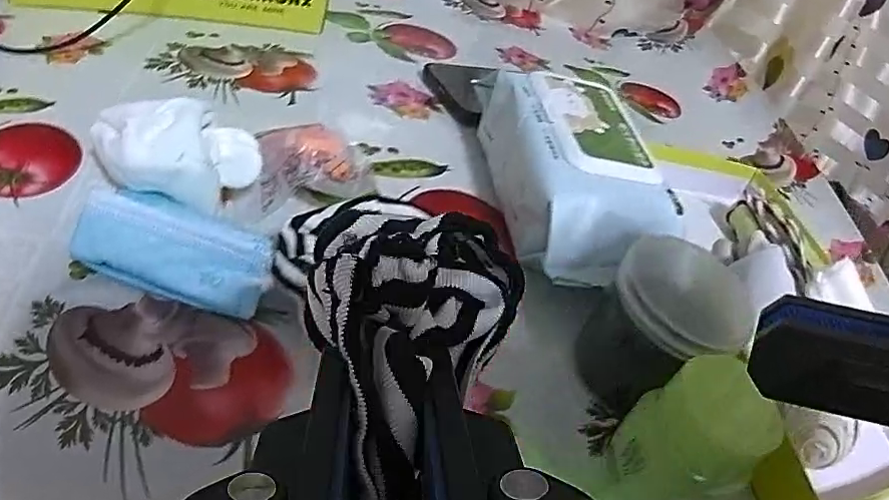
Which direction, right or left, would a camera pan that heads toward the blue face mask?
Left.
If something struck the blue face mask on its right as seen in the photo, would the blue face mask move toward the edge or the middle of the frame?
The edge.
